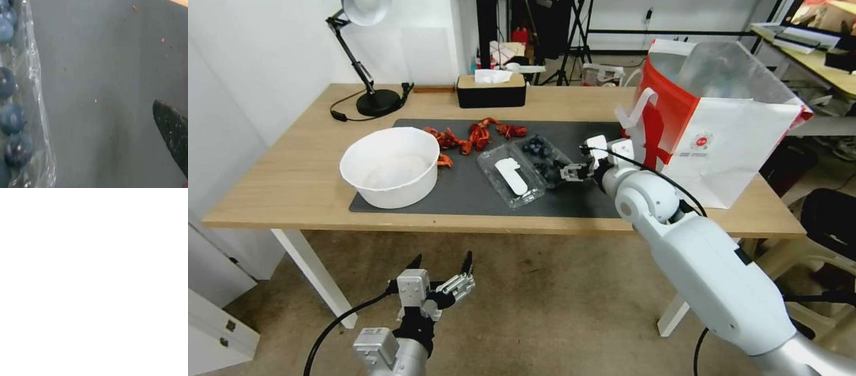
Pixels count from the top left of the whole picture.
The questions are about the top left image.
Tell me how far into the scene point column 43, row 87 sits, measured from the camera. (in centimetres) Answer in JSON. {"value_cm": 17.0}
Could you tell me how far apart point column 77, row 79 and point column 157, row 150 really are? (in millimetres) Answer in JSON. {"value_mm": 84}
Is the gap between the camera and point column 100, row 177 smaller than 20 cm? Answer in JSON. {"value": true}
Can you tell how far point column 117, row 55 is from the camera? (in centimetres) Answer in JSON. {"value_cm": 21.9}
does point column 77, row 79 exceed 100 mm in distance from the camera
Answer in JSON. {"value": true}
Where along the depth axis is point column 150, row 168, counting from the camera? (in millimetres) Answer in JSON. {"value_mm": 164}
